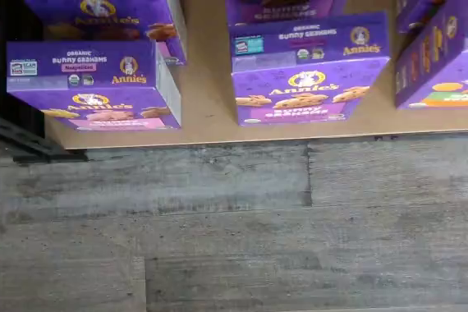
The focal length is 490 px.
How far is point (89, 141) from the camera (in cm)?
65.2
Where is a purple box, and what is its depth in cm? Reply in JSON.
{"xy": [96, 85], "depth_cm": 45.0}
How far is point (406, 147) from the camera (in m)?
0.69
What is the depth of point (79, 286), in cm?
71.0
